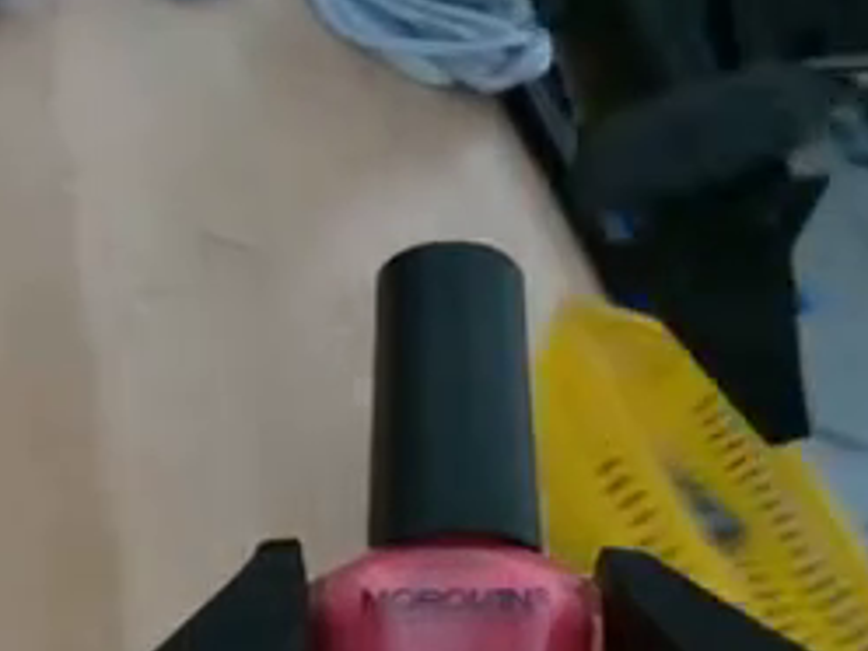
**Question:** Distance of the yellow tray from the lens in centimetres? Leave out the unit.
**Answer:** 36.3

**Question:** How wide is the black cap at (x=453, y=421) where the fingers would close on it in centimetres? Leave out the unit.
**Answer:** 1.4

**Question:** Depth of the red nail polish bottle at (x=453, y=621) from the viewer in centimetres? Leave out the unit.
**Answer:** 9.2

